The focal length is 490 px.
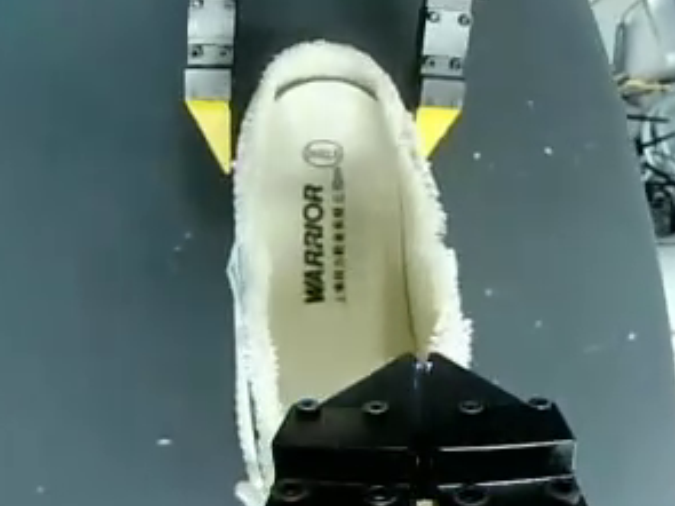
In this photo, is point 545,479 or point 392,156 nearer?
point 545,479

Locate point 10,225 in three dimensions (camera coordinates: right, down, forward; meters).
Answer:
(-0.174, -0.007, 0.212)

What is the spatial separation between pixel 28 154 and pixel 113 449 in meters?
0.155

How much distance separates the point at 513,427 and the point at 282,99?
0.151m

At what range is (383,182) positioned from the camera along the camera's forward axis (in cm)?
18.9

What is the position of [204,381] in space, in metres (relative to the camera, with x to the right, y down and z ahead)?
(-0.066, 0.064, 0.227)

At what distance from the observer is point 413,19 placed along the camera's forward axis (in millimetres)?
240

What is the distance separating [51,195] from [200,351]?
10.8 cm

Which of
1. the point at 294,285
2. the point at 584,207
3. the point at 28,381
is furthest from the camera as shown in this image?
the point at 584,207

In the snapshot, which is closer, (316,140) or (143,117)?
(316,140)

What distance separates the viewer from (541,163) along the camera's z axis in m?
0.250

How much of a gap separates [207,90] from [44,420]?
192 mm

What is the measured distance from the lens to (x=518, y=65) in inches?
9.78

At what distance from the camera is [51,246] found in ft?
0.709

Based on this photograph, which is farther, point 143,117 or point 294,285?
point 143,117

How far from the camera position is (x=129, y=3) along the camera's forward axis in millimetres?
219

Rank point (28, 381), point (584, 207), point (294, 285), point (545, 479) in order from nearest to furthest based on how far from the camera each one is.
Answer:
1. point (545, 479)
2. point (294, 285)
3. point (28, 381)
4. point (584, 207)

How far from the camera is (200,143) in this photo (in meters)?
0.226

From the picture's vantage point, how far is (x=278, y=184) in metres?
0.188

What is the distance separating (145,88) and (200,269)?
0.308 feet

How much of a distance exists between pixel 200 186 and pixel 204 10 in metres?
0.085

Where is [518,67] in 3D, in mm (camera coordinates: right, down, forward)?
(102, -106, 249)

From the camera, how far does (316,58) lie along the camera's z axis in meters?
0.182
